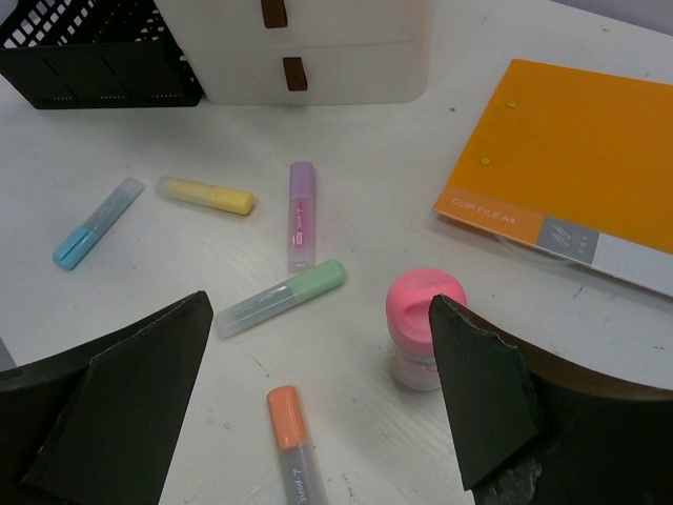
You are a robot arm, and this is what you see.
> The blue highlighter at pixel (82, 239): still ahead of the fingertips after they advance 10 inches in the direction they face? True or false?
False
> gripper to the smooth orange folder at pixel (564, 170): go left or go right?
right
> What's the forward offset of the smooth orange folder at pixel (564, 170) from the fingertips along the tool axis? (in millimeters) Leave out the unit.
207
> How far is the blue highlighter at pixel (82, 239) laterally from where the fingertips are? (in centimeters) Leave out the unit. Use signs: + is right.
-25.6
